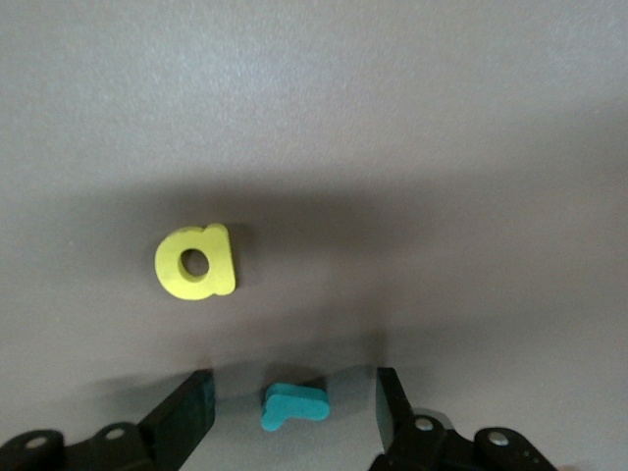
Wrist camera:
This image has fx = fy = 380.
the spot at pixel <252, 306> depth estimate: 5.6 in.
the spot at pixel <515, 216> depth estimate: 5.9 in.
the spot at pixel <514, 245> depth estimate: 6.0 in.
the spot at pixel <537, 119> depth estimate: 5.6 in.
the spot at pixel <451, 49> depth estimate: 5.2 in.
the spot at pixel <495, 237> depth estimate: 6.0 in.
